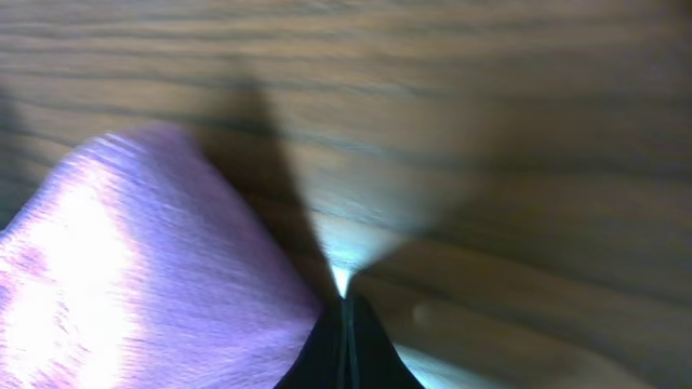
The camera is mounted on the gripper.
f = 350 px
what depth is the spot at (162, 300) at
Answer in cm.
approximately 10.2 cm
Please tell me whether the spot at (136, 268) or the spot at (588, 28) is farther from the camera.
the spot at (136, 268)
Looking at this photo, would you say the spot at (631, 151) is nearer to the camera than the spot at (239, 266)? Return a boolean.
true
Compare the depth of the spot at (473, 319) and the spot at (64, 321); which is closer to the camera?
the spot at (473, 319)
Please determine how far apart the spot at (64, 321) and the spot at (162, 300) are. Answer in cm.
approximately 5.0 cm
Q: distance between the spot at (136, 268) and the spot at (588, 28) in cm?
approximately 13.3 cm
